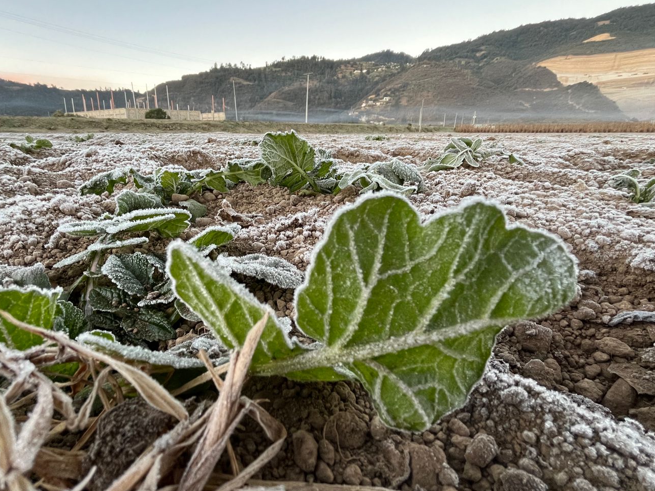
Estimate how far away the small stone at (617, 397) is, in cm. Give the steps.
Edges: (631, 386), (610, 411)
Real size ~ 1.7 cm
Size in pixels = sqrt((631 - 610)**2 + (411 - 386)**2) = 33 px
Focal length ~ 420 px
Depth = focal length * real size / size in pixels = 420 * 1.7 / 33 = 21.6 cm
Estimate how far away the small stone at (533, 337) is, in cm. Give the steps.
Edges: (514, 333), (552, 333)
Real size ~ 2.4 cm
Size in pixels = 552 - 514 = 38 px
Depth = focal length * real size / size in pixels = 420 * 2.4 / 38 = 26.5 cm
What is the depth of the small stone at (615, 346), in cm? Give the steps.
Edges: (595, 344), (633, 350)
Real size ~ 2.3 cm
Size in pixels = sqrt((633 - 595)**2 + (350 - 344)**2) = 38 px
Depth = focal length * real size / size in pixels = 420 * 2.3 / 38 = 25.4 cm
